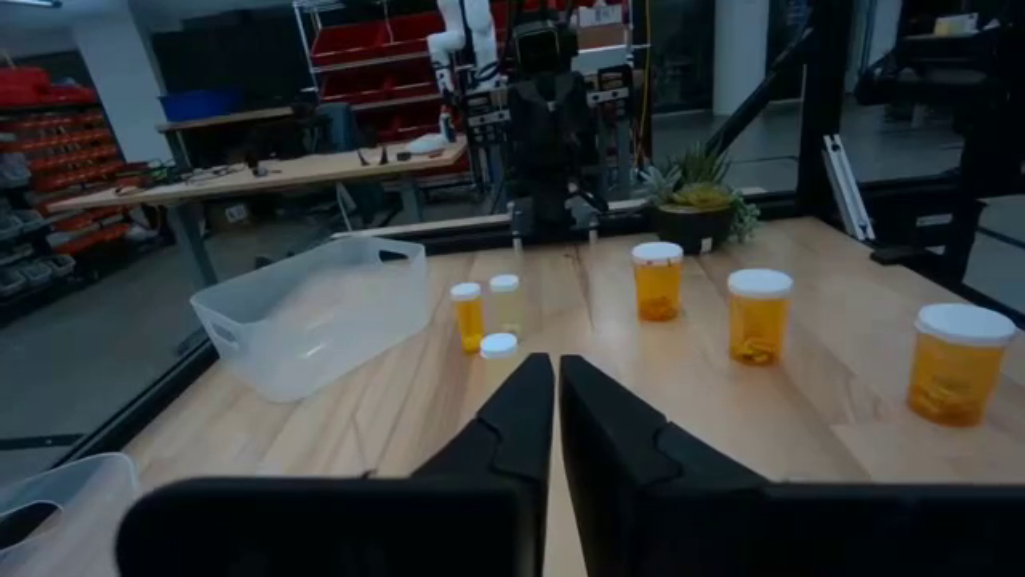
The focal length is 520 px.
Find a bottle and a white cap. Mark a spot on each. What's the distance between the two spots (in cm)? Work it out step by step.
Bottle: at (465, 294), depth ≈ 47.0 cm
White cap: at (756, 282), depth ≈ 39.9 cm
Difference across the image ≈ 23.2 cm
Depth difference = 47.0 − 39.9 = 7.1 cm
Straight-line distance = √(difference across the image² + depth difference²) = √(23.2² + 7.1²) = 24.3 cm
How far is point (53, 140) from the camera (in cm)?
419.5
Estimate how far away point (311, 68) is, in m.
4.84
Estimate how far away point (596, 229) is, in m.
0.74
